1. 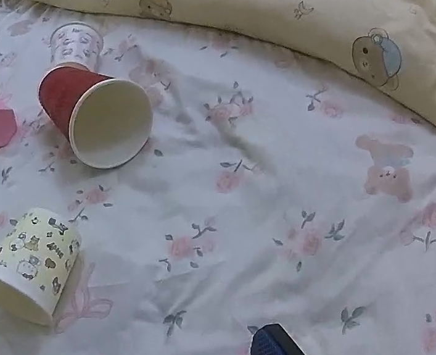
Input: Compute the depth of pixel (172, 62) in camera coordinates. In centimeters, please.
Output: 41.8 centimeters.
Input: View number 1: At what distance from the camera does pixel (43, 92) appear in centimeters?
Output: It's about 36.8 centimeters away.
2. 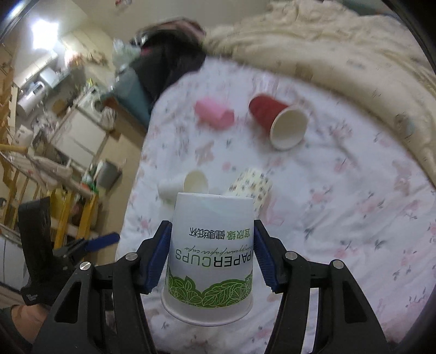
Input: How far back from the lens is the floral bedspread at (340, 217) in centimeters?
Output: Estimated at 19.5 centimeters.
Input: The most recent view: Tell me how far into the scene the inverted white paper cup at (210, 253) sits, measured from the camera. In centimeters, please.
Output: The inverted white paper cup at (210, 253) sits about 8.6 centimeters away.
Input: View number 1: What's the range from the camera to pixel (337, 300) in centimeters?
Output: It's roughly 24.6 centimeters from the lens.
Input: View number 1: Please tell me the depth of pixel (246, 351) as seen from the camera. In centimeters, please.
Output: Approximately 23.5 centimeters.
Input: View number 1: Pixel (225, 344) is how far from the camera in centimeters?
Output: Somewhere near 23.9 centimeters.
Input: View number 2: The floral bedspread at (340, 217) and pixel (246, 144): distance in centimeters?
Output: The distance is about 23.5 centimeters.
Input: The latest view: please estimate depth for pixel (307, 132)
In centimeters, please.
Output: It's about 29.1 centimeters away.
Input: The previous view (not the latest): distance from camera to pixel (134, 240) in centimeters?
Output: Close to 29.6 centimeters.
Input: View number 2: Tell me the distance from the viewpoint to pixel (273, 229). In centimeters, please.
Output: Roughly 23.8 centimeters.
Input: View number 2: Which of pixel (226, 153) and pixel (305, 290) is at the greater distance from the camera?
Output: Pixel (226, 153) is further away.
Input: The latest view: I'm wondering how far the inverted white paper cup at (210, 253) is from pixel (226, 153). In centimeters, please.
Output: Best guess: 29.0 centimeters.
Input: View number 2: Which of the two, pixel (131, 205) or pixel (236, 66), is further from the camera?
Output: The farther one is pixel (236, 66).
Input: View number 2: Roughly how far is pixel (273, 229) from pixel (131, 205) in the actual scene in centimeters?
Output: Somewhere around 33.4 centimeters.
